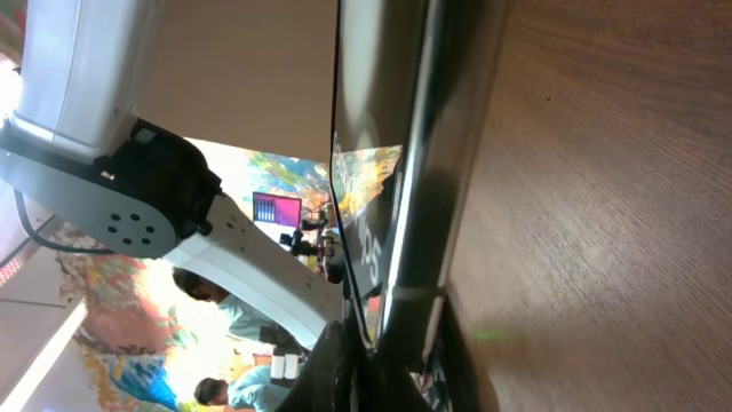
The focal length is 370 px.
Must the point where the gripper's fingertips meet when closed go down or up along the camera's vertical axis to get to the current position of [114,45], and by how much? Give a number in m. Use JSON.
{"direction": "up", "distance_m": 0.127}

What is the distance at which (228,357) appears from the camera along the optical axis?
340.4 centimetres

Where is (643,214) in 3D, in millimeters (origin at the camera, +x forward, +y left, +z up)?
(229, -175, -6)

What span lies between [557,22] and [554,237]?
19.7cm

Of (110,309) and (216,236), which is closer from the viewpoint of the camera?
(216,236)

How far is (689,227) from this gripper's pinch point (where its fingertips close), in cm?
20.9

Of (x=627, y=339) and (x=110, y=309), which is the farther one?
(x=110, y=309)

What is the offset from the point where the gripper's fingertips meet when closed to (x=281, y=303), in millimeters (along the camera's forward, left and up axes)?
(265, 78, -61)

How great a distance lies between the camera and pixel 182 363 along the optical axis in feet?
11.258

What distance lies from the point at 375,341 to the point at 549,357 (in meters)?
0.276

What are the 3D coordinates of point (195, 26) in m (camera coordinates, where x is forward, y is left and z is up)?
(0.782, 0.356, 0.378)

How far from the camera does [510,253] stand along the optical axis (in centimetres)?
36.4

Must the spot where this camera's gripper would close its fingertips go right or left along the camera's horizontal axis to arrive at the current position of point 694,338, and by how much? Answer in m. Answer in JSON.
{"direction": "right", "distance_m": 0.173}

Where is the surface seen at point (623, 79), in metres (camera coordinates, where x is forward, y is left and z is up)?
(0.256, -0.182, 0.087)

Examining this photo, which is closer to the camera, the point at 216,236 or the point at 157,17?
the point at 157,17

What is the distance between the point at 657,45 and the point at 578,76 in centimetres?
6.8

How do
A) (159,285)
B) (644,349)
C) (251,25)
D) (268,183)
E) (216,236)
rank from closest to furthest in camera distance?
(644,349) < (216,236) < (251,25) < (268,183) < (159,285)

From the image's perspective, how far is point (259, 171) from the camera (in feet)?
8.453

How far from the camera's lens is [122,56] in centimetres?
21.7

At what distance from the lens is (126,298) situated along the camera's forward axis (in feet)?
10.445

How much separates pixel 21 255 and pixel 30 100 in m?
3.352

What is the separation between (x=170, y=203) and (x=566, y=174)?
1.020 feet

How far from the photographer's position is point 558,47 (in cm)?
33.1

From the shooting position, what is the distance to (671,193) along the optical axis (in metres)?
0.213

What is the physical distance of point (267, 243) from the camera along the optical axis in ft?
1.179

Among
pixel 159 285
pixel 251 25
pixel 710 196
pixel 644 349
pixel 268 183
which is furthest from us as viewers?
pixel 159 285
